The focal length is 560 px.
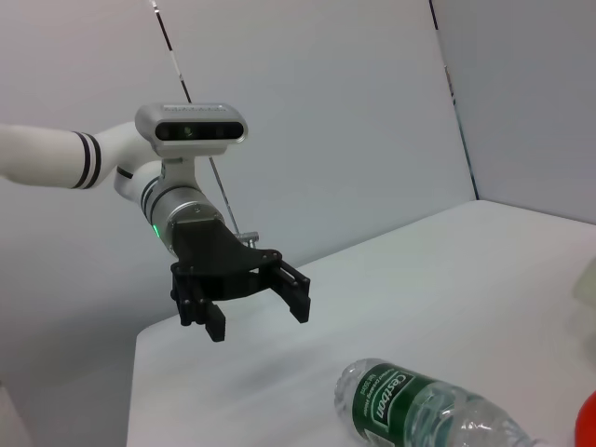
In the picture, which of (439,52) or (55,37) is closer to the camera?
(55,37)

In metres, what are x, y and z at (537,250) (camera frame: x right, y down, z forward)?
(0.284, 0.032, 0.692)

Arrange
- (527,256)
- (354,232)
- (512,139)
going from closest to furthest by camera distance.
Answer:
(527,256)
(512,139)
(354,232)

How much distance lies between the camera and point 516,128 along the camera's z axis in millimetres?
794

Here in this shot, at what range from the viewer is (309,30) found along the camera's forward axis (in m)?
0.850

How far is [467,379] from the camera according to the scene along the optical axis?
0.486 m

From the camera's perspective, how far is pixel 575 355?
47.2cm

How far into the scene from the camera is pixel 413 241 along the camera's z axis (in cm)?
86.2

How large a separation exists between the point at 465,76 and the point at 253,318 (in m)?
0.482

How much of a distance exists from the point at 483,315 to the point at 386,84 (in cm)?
44.5

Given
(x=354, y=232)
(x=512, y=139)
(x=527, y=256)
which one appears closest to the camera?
(x=527, y=256)

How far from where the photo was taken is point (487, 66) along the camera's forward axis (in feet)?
2.626

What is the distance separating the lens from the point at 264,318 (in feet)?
2.475

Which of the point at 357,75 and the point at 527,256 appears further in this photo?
the point at 357,75

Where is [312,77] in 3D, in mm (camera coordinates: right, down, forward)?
(13, -226, 866)

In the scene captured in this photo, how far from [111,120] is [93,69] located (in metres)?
0.073

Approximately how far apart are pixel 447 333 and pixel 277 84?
1.543 feet

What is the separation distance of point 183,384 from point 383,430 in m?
0.318

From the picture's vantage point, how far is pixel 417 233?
894 mm

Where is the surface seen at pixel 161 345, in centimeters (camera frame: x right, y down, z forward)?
(-19.4, 16.4, 77.0)

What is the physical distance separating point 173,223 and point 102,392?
50.6 centimetres

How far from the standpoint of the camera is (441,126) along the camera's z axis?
0.927 meters

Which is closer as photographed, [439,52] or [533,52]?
[533,52]
